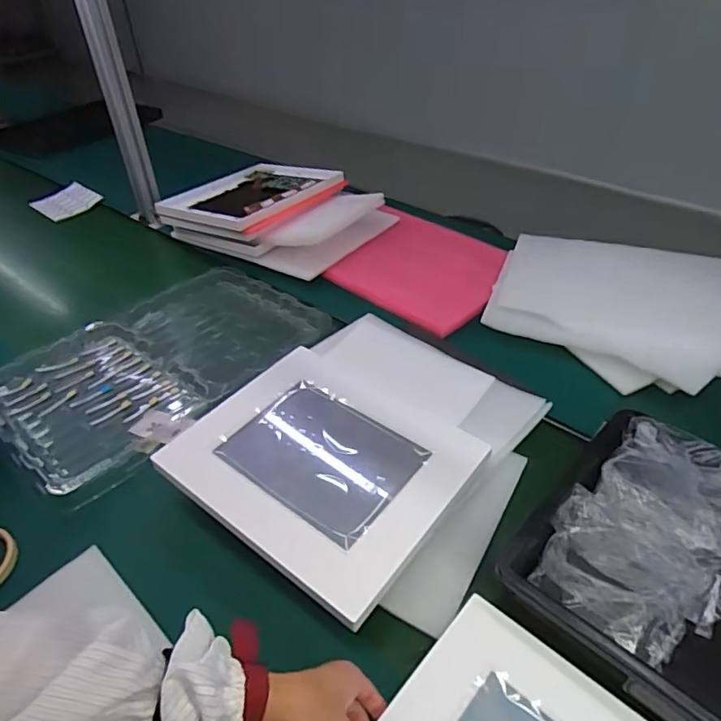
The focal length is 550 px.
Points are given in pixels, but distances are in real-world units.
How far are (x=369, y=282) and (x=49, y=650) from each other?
0.758m

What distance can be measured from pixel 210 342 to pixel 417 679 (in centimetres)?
59.8

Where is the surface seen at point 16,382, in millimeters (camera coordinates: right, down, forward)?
(-510, 32, 813)

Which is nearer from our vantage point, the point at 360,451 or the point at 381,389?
the point at 360,451

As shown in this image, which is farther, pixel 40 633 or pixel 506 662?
pixel 506 662

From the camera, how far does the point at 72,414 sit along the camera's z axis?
2.505 feet

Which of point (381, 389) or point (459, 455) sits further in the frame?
point (381, 389)

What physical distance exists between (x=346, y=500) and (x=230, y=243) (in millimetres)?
653

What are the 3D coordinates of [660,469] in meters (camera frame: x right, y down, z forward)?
(0.318, 0.116, 0.582)

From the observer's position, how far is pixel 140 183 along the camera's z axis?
1.189 m

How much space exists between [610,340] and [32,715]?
78.8cm

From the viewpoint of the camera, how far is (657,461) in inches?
22.80

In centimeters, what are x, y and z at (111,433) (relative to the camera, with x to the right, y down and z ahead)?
(-33.6, 9.8, 74.1)

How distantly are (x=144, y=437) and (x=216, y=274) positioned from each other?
40.0 cm

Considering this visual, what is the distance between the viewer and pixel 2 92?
74.67 inches

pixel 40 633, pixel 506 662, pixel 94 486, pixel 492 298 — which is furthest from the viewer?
pixel 492 298

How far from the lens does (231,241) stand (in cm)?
104.5

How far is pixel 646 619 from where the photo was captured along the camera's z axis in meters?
0.510

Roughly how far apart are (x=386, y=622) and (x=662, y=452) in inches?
13.21

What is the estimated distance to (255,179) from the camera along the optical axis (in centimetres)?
120.7

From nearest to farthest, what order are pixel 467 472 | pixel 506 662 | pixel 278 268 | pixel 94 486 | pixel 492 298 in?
pixel 506 662 → pixel 467 472 → pixel 94 486 → pixel 492 298 → pixel 278 268

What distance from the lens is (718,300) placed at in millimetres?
853

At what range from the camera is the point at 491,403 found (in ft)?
2.274
